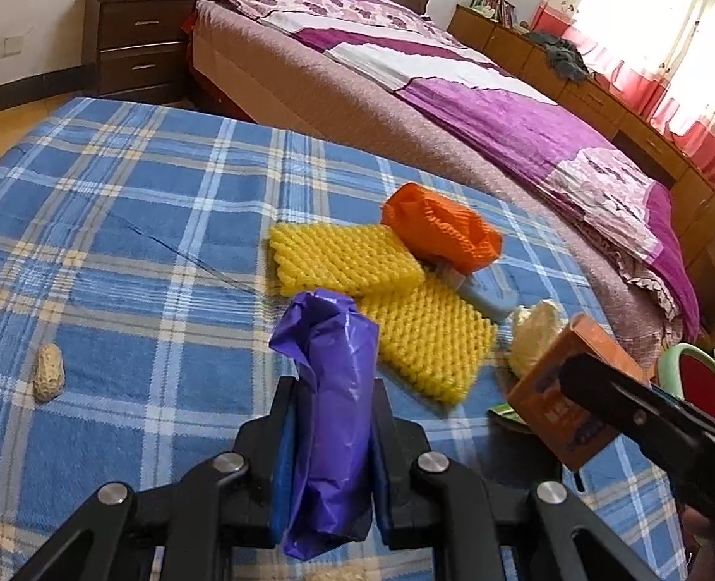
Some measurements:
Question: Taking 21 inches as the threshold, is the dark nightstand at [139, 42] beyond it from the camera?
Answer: Yes.

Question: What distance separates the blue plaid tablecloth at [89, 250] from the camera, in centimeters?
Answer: 18.3

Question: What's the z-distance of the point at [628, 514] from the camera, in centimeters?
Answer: 19.1

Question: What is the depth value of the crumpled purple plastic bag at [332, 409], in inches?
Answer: 3.7

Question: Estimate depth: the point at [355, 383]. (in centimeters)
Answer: 9.9

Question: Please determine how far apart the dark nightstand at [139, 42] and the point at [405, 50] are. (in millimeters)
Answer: 1032

